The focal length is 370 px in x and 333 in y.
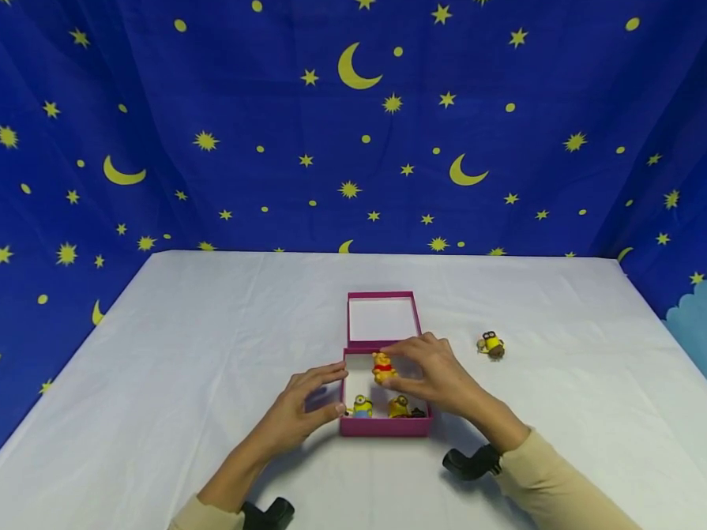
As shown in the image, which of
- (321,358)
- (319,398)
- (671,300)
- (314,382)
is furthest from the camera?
(671,300)

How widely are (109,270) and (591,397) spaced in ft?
2.737

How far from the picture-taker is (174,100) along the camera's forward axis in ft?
1.932

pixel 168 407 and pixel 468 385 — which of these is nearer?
pixel 468 385

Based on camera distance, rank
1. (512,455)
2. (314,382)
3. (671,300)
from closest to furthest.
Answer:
(512,455) → (314,382) → (671,300)

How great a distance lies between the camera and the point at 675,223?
0.670 meters

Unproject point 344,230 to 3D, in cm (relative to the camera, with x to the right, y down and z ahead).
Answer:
(-2.0, -8.1, 79.5)

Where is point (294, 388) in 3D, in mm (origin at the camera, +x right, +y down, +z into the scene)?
(-72, 170, 465)

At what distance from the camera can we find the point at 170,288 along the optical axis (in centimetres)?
74.5

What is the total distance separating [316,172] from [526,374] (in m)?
0.522

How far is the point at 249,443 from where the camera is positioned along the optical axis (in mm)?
419

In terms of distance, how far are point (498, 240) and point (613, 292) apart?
0.779ft

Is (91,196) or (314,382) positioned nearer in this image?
(314,382)

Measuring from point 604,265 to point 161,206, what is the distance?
0.932 meters

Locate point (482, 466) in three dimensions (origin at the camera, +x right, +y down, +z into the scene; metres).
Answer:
(0.146, 0.255, 0.425)

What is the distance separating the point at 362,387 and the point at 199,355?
0.908ft

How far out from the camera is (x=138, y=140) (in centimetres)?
64.4

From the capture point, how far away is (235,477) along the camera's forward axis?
393mm

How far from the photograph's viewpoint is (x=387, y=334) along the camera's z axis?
0.632 meters

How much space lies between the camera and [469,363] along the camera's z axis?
0.597m

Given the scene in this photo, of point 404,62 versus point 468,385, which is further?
point 404,62

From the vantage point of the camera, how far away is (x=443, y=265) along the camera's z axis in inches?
30.91

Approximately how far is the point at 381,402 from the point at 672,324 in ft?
1.792
